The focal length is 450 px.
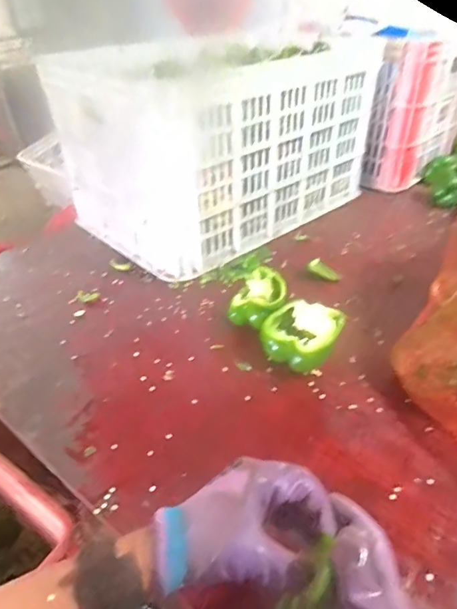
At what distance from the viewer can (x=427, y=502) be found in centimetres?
40.8

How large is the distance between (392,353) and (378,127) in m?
0.605

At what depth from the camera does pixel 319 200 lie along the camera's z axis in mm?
876

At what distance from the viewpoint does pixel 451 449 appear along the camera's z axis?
432mm

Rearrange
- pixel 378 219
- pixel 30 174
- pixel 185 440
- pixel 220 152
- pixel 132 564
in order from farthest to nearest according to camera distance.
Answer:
pixel 30 174 > pixel 378 219 > pixel 220 152 > pixel 185 440 > pixel 132 564

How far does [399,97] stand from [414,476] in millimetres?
771

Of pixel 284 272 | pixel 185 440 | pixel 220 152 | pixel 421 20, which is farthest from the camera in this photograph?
pixel 421 20

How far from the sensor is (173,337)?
590 mm

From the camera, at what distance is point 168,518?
0.957 ft

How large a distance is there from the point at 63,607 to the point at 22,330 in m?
0.438

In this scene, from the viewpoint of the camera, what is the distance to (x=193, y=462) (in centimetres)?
44.1

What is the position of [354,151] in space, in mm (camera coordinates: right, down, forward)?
(251, -305, 889)

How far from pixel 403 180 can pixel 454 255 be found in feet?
1.513

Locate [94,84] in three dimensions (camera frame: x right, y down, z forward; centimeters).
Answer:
(-23.0, -37.6, 77.2)

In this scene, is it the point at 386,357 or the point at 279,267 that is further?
the point at 279,267

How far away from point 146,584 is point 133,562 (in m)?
0.015

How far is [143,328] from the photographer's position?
23.88 inches

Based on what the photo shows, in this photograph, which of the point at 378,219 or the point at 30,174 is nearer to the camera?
the point at 378,219

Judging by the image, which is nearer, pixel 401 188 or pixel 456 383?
pixel 456 383

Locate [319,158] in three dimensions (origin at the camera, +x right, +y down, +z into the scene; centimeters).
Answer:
(16.9, -27.1, 82.7)

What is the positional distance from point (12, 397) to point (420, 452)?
1.483 ft

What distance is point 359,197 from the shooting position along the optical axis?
956mm

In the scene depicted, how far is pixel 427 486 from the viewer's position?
419 millimetres
